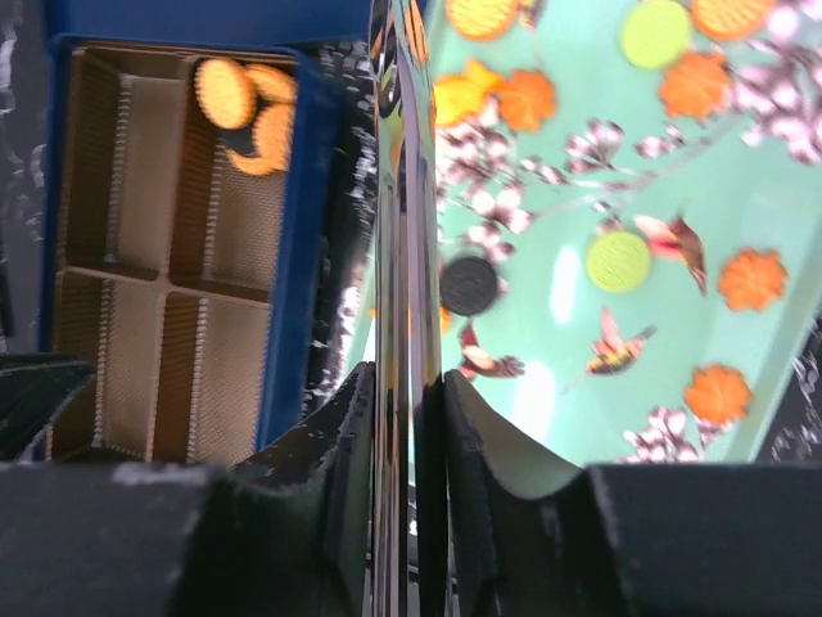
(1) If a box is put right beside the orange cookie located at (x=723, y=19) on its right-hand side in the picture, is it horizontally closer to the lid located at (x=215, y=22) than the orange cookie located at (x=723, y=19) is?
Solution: No
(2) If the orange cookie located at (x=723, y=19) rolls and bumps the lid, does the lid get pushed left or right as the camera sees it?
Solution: Left
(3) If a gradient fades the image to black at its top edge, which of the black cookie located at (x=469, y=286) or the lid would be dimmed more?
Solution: The lid
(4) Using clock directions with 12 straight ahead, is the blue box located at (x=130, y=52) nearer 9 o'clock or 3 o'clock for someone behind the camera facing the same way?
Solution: 9 o'clock
